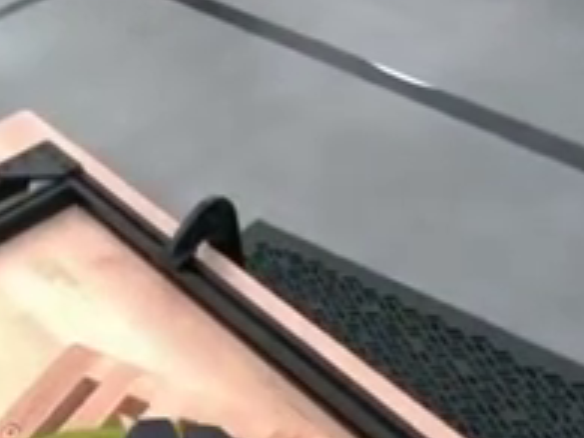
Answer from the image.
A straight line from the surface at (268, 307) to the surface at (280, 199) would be 1.54 metres long.
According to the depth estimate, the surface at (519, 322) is 1.88 metres from the camera.
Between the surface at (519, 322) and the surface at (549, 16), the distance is 1.16 metres.
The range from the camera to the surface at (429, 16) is 2.82 metres.
